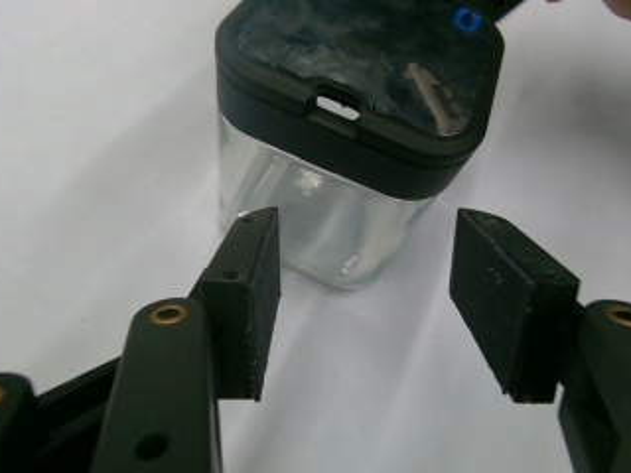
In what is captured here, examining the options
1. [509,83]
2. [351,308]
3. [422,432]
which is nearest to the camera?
[422,432]

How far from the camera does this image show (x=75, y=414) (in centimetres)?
6.7

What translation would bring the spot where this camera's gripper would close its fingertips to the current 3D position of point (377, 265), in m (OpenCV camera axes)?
(0.010, 0.008, 0.042)

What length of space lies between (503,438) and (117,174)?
0.603ft

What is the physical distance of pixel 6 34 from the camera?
0.721 ft

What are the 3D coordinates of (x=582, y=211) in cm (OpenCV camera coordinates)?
(13.6, -1.3, 21.3)

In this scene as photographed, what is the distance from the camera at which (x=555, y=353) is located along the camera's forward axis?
7.5 cm

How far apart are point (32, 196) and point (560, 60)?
31.7 cm

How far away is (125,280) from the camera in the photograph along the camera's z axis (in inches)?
6.30

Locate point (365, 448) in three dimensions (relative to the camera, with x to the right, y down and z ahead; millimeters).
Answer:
(17, 71, 142)

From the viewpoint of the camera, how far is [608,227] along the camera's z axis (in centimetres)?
21.0

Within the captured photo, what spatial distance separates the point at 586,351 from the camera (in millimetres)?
67

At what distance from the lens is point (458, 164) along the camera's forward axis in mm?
105

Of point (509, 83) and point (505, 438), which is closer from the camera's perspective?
point (505, 438)

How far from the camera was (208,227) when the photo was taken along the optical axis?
17.7cm

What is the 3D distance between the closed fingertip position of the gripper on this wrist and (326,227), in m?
0.028

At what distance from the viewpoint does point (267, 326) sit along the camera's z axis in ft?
0.291

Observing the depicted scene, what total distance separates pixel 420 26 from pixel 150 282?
12.7 cm

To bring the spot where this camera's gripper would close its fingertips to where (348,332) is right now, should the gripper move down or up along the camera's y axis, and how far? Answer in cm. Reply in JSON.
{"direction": "down", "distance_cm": 3.4}

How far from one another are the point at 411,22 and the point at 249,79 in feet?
0.174

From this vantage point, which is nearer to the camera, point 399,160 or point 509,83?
point 399,160

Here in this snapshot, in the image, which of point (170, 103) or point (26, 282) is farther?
point (170, 103)

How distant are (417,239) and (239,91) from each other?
0.112m

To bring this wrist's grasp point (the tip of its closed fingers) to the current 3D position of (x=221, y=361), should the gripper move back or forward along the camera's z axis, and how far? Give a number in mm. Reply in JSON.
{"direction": "back", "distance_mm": 33}

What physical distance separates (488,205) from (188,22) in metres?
0.194

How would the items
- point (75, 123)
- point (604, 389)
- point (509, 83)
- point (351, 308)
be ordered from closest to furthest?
point (604, 389), point (351, 308), point (75, 123), point (509, 83)

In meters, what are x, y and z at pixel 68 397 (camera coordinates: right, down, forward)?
(-0.038, 0.025, 0.066)
